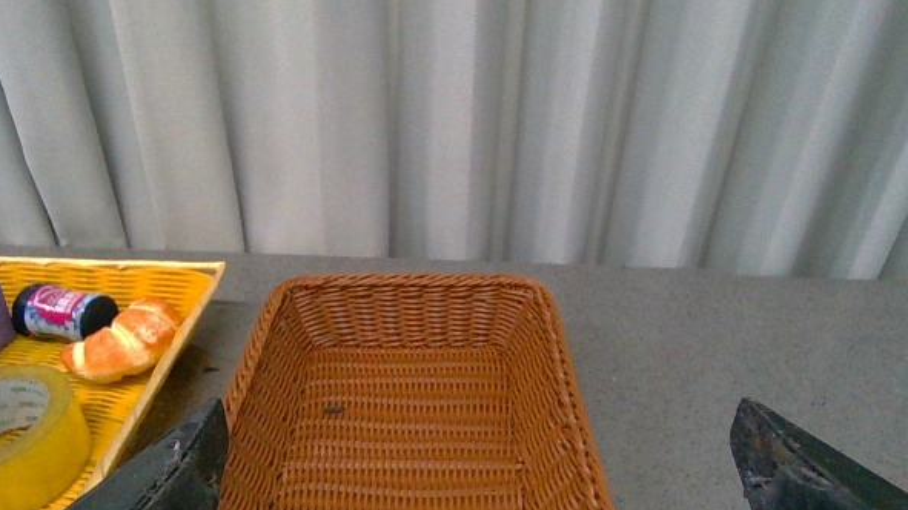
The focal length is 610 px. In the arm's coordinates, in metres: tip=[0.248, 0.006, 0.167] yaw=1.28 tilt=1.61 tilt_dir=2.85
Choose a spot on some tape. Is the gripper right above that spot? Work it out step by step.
Tape: pixel (2, 460)
Going straight down, the gripper lands: below the image
Error right in the image ≈ -0.273 m
Error up in the image ≈ 0.204 m
Image right, in the arm's axes = (cos(yaw), sin(yaw)) = (cos(1.28), sin(1.28)) = (0.287, 0.958)
Image up, in the arm's axes = (-sin(yaw), cos(yaw)) = (-0.958, 0.287)
Move = error right * image right + error up * image up = -0.273 * (0.287, 0.958) + 0.204 * (-0.958, 0.287) = (-0.274, -0.203) m
Goal = tip + move = (0.248, 0.006) + (-0.274, -0.203) = (-0.026, -0.197) m
Length of the move = sqrt((-0.274)^2 + (-0.203)^2) = 0.341 m
Lined up (within 0.02 m)? 0.341 >= 0.02, so no
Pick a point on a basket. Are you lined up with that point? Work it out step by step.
Basket: pixel (255, 394)
Going straight down, the gripper lands: below the image
Error right in the image ≈ -0.127 m
Error up in the image ≈ 0.269 m
Image right, in the arm's axes = (cos(yaw), sin(yaw)) = (cos(1.28), sin(1.28)) = (0.287, 0.958)
Image up, in the arm's axes = (-sin(yaw), cos(yaw)) = (-0.958, 0.287)
Move = error right * image right + error up * image up = -0.127 * (0.287, 0.958) + 0.269 * (-0.958, 0.287) = (-0.294, -0.044) m
Goal = tip + move = (0.248, 0.006) + (-0.294, -0.044) = (-0.046, -0.038) m
Length of the move = sqrt((-0.294)^2 + (-0.044)^2) = 0.297 m
Lined up (within 0.02 m)? 0.297 >= 0.02, so no
